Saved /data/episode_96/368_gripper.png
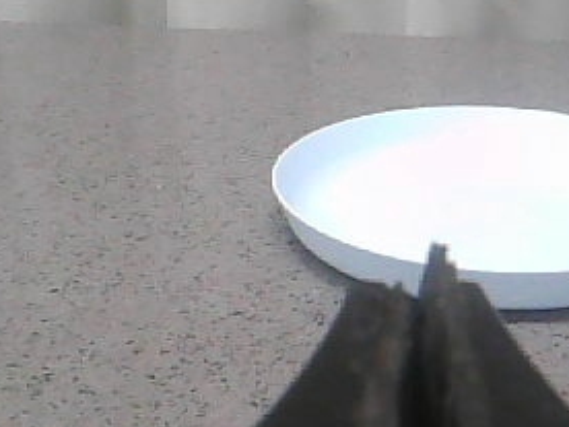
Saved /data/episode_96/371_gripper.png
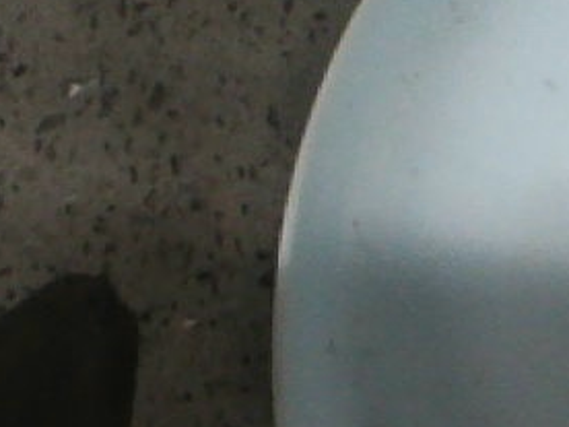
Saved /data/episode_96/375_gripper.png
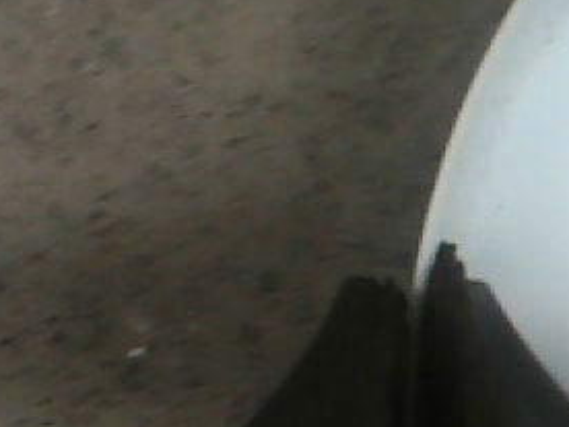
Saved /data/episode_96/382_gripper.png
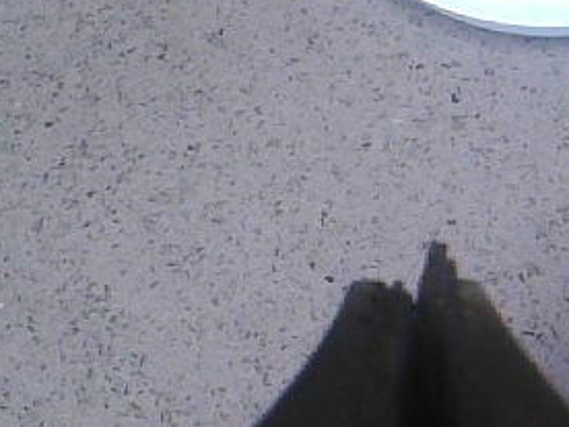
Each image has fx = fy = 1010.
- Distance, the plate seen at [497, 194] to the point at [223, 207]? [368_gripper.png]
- 12.1 cm
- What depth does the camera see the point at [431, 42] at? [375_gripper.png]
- 20.3 cm
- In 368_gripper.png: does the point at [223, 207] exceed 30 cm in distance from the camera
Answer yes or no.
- yes
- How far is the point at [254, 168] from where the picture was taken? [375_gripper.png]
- 20.2 cm
